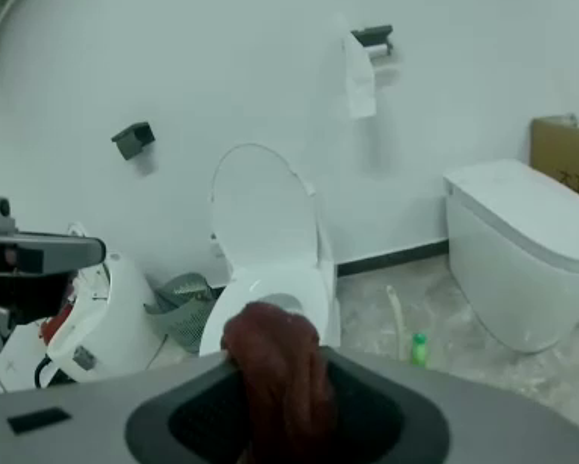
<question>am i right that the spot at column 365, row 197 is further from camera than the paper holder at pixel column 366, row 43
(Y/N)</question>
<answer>Y</answer>
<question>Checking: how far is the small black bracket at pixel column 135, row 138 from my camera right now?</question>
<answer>Approx. 91.0 centimetres</answer>
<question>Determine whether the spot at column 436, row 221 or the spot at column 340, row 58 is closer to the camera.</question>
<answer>The spot at column 340, row 58</answer>
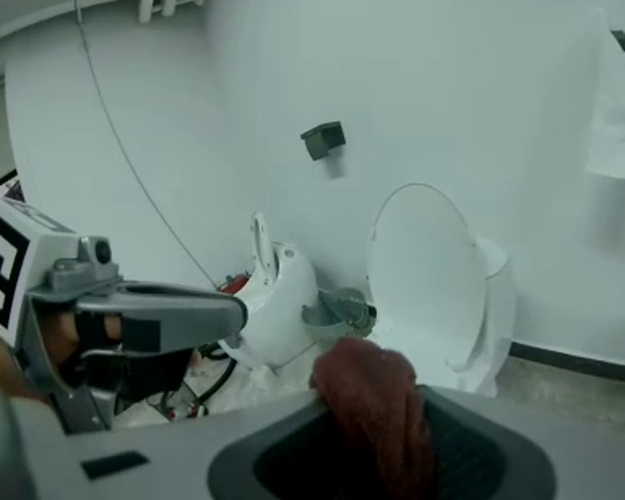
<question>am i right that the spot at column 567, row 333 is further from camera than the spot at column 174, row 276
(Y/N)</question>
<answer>N</answer>
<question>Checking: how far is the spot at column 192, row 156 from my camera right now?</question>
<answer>Approx. 180.9 centimetres</answer>
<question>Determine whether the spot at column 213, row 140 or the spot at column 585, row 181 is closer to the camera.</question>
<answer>The spot at column 585, row 181</answer>
